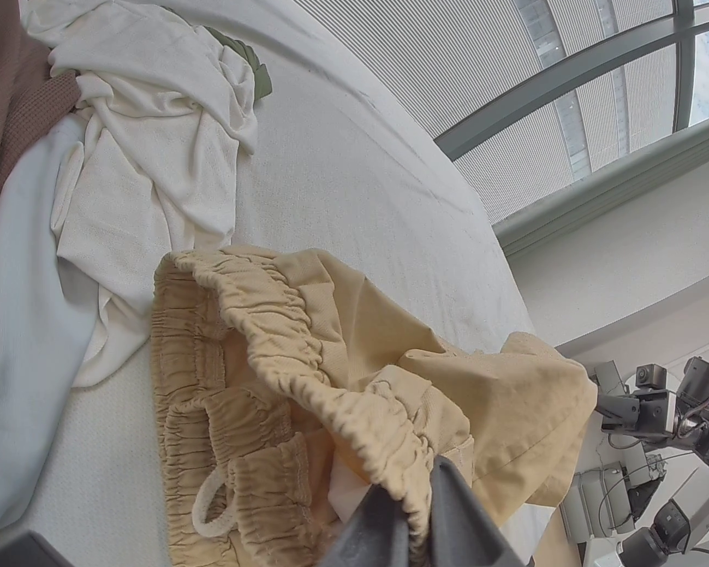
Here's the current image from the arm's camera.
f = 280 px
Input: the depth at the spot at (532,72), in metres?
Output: About 1.042 m from the camera.
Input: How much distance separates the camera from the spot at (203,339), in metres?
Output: I'd say 0.140 m.
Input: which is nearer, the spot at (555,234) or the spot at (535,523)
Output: Closer: the spot at (535,523)
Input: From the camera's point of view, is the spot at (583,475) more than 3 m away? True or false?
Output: False
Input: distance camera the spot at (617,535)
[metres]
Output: The depth is 1.017 m.
